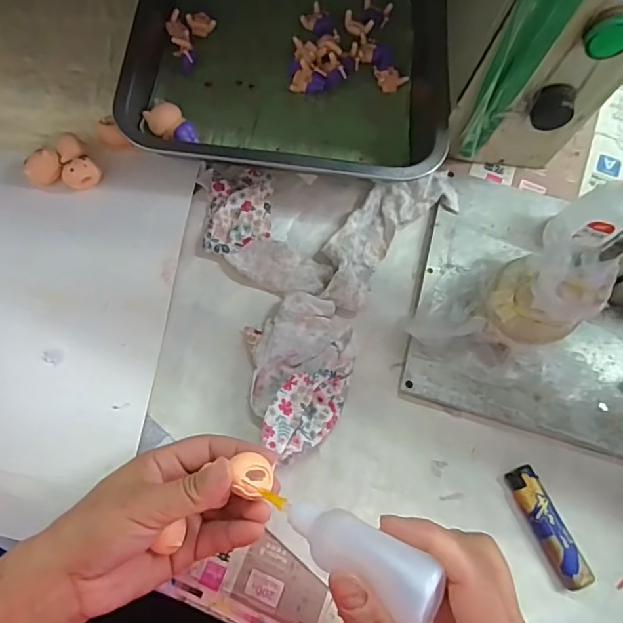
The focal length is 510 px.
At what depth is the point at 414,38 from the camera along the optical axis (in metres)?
0.48

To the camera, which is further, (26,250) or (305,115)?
(305,115)

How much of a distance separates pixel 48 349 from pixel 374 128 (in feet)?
1.07

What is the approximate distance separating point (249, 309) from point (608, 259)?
0.23 metres

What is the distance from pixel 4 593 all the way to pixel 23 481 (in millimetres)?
87

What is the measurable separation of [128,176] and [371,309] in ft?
0.75

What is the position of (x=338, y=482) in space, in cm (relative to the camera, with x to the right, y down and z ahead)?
(1.7, 12.1, 36.7)

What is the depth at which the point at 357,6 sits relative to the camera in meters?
0.50

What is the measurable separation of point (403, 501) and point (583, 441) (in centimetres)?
13.9

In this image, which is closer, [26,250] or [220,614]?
[220,614]

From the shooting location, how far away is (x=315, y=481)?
0.36 metres

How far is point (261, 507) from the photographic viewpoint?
306mm

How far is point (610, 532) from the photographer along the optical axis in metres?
0.39

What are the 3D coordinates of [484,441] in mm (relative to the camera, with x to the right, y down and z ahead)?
(124, 94, 390)

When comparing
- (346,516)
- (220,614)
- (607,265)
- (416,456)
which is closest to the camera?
(346,516)

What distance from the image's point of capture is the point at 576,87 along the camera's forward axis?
39.6cm

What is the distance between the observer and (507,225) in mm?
448

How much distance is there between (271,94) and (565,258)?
0.29 metres

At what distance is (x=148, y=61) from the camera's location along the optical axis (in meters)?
0.42

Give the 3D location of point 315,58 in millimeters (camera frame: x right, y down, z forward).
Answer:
(2, -224, 458)

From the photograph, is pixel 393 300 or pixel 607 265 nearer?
pixel 607 265

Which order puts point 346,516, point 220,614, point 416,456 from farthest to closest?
point 416,456 > point 220,614 > point 346,516

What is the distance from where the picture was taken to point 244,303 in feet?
1.31
